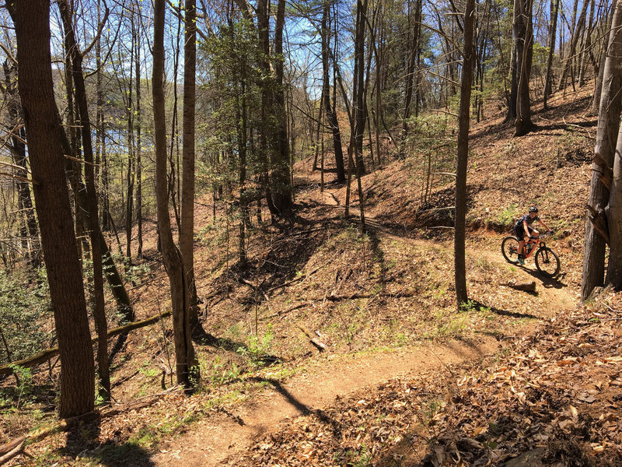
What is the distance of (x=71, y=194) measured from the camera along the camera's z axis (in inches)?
436

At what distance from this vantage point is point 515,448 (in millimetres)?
3125

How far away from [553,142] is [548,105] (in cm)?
683

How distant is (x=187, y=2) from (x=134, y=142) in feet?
39.9

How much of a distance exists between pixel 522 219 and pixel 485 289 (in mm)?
2279

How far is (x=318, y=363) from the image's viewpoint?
24.5 ft

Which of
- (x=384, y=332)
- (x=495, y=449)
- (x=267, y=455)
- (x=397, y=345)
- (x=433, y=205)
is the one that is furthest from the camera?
(x=433, y=205)

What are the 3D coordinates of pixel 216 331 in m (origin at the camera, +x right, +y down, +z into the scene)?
(-3.35, 3.49, 11.84)

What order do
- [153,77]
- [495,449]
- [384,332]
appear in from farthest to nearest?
[384,332], [153,77], [495,449]

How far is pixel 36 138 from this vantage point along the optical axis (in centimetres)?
480

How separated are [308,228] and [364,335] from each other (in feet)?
25.1

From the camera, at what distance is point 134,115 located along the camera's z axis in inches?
611

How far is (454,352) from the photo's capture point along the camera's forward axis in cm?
674

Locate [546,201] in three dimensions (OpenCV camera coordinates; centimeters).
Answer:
(801, -107, 1134)

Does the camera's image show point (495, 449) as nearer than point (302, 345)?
Yes

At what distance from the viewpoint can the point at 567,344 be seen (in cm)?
485

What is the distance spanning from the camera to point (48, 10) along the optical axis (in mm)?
4809

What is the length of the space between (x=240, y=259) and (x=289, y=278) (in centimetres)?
262

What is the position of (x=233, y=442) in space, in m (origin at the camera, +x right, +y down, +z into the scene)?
(-1.13, 3.05, 4.88)

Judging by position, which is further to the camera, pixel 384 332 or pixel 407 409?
pixel 384 332

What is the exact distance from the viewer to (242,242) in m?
14.6

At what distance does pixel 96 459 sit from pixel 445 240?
11.9 m

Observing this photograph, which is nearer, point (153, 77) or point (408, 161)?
point (153, 77)
